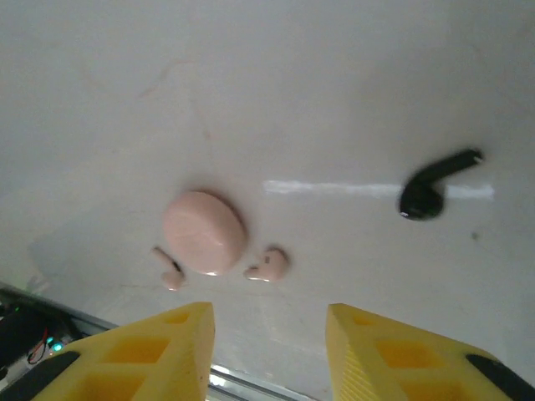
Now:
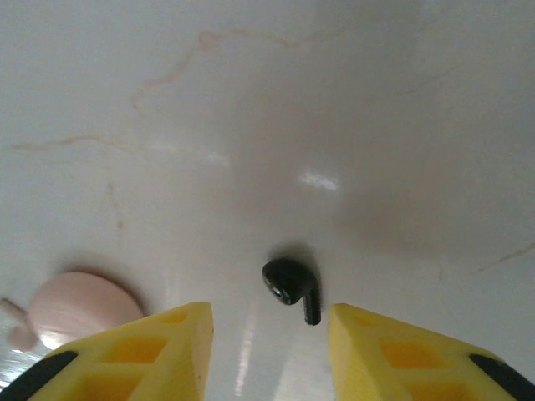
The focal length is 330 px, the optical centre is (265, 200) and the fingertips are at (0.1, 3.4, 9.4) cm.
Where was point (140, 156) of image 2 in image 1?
[203, 62]
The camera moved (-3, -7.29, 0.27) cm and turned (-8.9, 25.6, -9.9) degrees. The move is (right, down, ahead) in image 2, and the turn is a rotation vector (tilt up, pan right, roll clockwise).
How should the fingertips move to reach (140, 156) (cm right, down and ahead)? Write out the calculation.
Same point in image 1: (203, 62)
Lens distortion: small
Without the rotation = (203, 62) rotated by (8.9, -25.6, 9.9) degrees = (49, -68)
Parallax in y = -68 - 156 = -224 px
Pixels from centre = -68 - 200 = -268 px
Depth = (focal length * move down - pixels from centre * move ahead) / parallax = (330 * (-7.29) - (-268) * 0.27) / (-224) = (-2405.7 - (-72.36)) / (-224) = -2333.34 / (-224) = 10.4 cm
Right of the camera = (x - centre x) * depth / focal length = (140 - 265) * 10.4 / 330 = -3.9 cm
Down from the camera = (y - centre y) * depth / focal length = (156 - 200) * 10.4 / 330 = -1.4 cm
From the fingertips = (right, down, depth) - fingertips = (-3.9, -1.4, 10.4) - (0.1, 3.4, 9.4) = (-4.0, -4.8, 1.0) cm
Would the fingertips close on that exact spot? no
